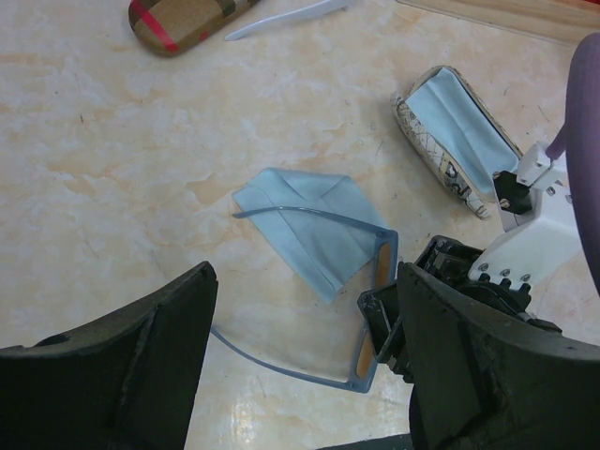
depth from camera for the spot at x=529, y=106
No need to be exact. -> 44 centimeters
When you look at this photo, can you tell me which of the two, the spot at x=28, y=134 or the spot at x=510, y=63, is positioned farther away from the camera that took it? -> The spot at x=510, y=63
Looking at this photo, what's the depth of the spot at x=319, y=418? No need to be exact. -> 33 centimeters
